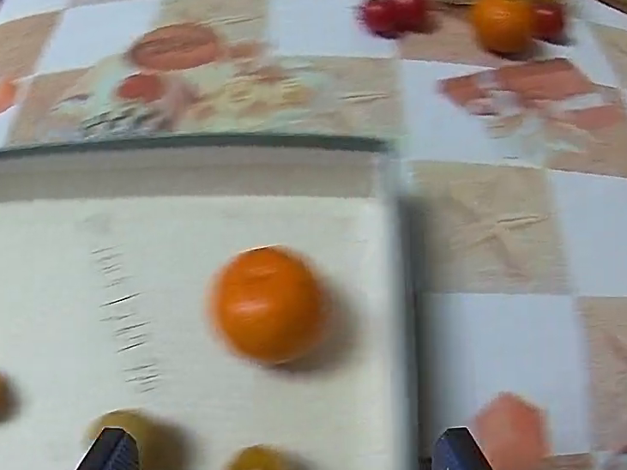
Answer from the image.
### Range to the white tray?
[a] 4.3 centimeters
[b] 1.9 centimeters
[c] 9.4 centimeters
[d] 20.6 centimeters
[d] 20.6 centimeters

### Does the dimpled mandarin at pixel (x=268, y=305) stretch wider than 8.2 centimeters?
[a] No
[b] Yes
[a] No

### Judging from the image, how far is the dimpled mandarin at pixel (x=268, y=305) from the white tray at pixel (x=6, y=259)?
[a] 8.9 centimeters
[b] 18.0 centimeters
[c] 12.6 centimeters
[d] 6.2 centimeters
[c] 12.6 centimeters

